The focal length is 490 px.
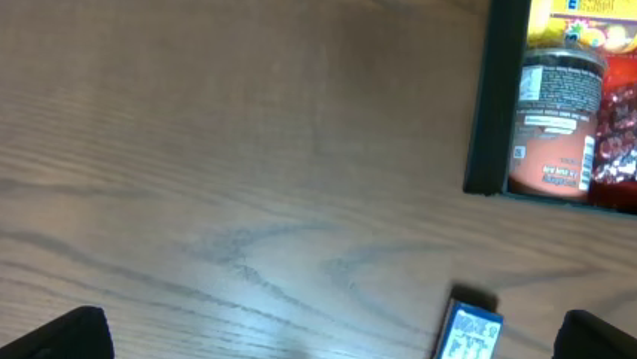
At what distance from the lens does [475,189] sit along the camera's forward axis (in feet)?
1.176

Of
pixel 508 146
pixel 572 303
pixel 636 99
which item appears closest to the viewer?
pixel 508 146

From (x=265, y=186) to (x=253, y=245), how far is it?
0.156 feet

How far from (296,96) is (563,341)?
0.322m

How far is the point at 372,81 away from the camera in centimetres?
38.9

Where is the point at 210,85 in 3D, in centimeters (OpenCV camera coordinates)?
(-8.8, -7.7, 39.3)

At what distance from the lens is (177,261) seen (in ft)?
1.291

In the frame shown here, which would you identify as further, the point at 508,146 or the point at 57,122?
the point at 57,122

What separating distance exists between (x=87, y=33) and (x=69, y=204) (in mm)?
142

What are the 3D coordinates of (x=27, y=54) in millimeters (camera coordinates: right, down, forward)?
(-241, -104, 399)

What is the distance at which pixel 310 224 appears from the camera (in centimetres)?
39.0

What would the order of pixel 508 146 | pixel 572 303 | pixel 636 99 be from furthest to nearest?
pixel 572 303
pixel 636 99
pixel 508 146

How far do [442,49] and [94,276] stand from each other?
33.7 cm

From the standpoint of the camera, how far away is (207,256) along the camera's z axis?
393 millimetres

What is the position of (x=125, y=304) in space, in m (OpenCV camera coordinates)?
(-0.155, 0.101, 0.395)

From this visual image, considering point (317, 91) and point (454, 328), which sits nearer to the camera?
point (454, 328)

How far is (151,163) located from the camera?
1.295 ft

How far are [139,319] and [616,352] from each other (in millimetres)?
383

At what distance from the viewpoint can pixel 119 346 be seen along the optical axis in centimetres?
39.5

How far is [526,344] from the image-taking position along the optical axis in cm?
38.3

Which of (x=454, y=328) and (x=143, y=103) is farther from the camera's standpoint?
(x=143, y=103)

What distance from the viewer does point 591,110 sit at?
31.7 cm

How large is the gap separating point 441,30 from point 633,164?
0.175 meters
